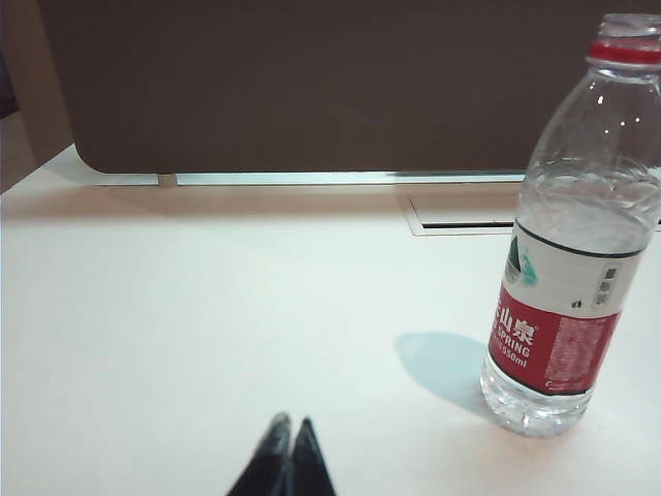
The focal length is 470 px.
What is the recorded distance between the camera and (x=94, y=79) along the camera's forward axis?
54.9 cm

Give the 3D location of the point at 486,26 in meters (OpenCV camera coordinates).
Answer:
(0.169, -0.255, 0.539)

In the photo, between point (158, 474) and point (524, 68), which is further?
point (524, 68)

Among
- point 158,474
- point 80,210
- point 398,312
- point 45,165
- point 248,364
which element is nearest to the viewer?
point 158,474

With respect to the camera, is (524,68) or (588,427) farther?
(524,68)

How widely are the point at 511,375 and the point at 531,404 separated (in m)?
0.020

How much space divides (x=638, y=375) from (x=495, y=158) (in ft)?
1.209

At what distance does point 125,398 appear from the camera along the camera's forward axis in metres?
0.308

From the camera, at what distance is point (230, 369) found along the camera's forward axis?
0.332m

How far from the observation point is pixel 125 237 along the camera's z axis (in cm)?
50.7

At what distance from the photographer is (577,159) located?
8.35 inches

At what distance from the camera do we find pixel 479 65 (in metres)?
0.563

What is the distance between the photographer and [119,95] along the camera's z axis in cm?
56.1

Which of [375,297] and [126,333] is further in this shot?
[375,297]

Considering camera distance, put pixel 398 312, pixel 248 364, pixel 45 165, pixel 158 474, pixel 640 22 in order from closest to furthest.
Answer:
pixel 640 22 → pixel 158 474 → pixel 248 364 → pixel 398 312 → pixel 45 165

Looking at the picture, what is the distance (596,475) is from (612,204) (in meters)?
0.157

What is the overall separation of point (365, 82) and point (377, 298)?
29.0cm

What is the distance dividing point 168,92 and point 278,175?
0.547ft

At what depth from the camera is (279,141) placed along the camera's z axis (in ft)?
1.979

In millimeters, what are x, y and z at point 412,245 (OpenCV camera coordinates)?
(78, -4, 497)

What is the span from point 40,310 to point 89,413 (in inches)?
5.52

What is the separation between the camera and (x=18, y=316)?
0.382m

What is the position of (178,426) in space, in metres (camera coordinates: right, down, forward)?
(-0.099, 0.108, 0.289)
